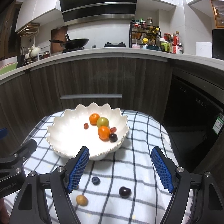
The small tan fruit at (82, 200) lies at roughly 16.5 cm from the camera.
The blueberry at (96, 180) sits 22.0 cm from the camera.
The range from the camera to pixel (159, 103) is 89.2 cm.
